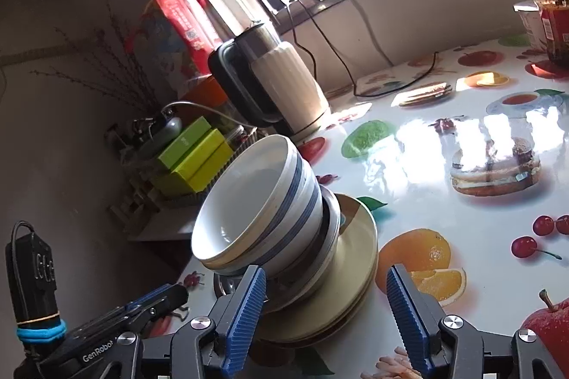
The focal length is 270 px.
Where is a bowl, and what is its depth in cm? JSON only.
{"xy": [263, 208], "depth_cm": 14.4}
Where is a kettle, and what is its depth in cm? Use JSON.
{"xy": [270, 86], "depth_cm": 43.5}
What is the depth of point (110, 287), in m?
0.794
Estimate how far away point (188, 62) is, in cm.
57.2
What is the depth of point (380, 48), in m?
0.568
